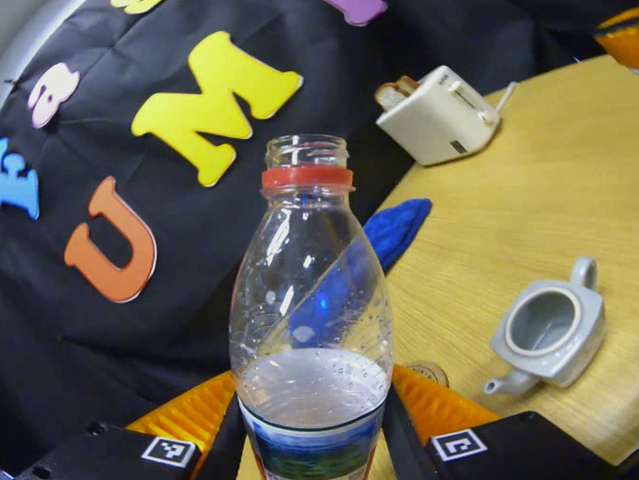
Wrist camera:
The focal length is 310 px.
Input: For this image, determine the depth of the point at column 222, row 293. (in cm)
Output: 64.3 centimetres.
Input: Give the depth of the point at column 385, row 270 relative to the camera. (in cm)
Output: 43.9 centimetres.
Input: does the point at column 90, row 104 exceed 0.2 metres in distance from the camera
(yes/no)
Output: Yes.
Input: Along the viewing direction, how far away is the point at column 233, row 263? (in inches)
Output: 24.8 inches.
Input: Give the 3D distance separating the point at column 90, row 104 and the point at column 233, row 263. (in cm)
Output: 64.0 centimetres.
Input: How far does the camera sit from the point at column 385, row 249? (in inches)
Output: 17.4 inches.
